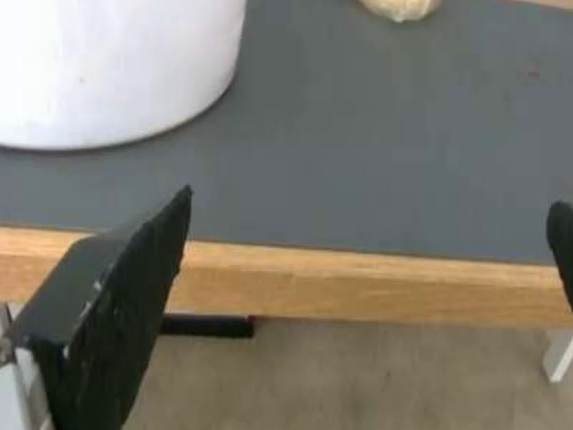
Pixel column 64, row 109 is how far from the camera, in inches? 9.3 inches
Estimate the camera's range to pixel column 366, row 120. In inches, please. 12.2 inches
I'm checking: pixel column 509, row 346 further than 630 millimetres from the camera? Yes
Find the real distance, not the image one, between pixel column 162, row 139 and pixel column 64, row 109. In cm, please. 5.2 centimetres
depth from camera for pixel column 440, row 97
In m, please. 0.344 metres
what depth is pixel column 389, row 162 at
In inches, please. 10.9 inches
